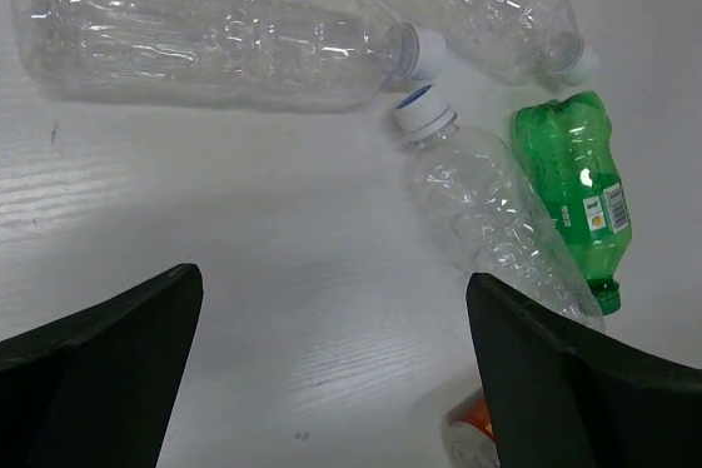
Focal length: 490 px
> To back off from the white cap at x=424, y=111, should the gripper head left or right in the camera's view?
Left
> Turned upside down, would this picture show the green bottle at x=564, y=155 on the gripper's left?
Yes
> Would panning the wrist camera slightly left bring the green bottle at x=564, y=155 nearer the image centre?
No
